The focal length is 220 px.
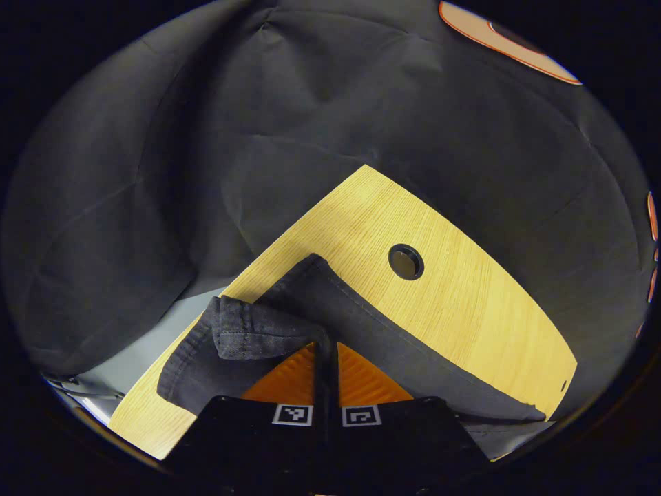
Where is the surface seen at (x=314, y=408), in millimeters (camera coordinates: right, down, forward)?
(-6, 71, 64)

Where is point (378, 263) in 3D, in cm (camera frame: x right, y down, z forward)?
(5.6, 2.0, 25.3)

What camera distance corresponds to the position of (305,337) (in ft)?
0.509

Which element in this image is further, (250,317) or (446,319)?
(446,319)

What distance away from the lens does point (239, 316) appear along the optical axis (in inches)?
5.95

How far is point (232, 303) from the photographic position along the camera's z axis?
15.6 centimetres

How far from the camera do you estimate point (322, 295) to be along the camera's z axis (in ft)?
0.681

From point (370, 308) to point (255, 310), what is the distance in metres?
0.117

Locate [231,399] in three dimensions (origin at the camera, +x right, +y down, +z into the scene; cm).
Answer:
(-3.9, 6.8, 6.1)

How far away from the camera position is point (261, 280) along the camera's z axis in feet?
0.680

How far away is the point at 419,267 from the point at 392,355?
0.130m

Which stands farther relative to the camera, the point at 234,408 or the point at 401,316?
the point at 401,316

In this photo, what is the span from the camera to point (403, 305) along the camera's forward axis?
23.6 centimetres

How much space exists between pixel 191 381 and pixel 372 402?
152 millimetres

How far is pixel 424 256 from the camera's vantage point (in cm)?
27.8

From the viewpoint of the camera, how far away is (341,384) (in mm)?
89

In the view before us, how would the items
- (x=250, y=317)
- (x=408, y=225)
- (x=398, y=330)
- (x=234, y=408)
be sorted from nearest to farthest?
1. (x=234, y=408)
2. (x=250, y=317)
3. (x=398, y=330)
4. (x=408, y=225)

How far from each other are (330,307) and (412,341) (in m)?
0.103

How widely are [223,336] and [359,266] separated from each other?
162 mm

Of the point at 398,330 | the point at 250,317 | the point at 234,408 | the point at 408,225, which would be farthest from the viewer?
the point at 408,225

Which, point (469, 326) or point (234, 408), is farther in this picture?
point (469, 326)

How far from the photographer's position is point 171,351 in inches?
5.61

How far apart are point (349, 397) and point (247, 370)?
103 mm
